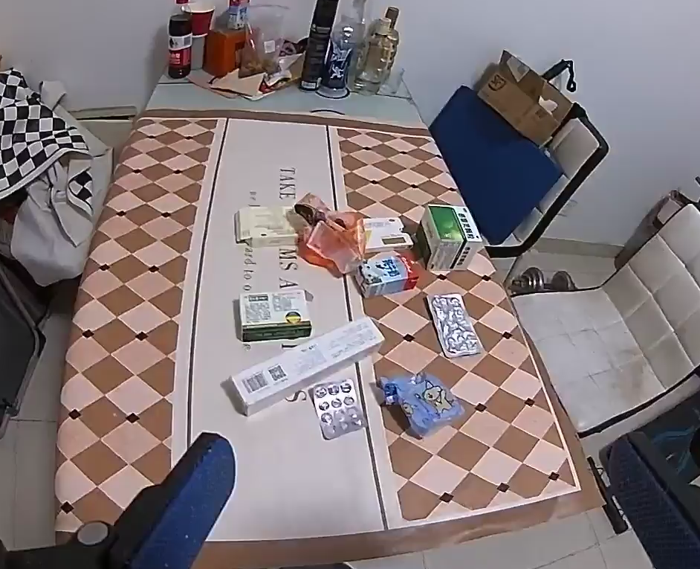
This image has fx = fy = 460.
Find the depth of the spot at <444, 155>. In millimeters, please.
approximately 1344 mm

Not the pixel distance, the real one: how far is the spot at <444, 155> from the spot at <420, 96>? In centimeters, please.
approximately 19.8 cm

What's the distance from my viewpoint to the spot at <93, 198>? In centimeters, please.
approximately 103.2 cm

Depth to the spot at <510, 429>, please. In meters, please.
approximately 0.576 m

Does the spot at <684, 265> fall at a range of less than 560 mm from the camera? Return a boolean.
false

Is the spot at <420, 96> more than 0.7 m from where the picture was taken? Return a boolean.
true

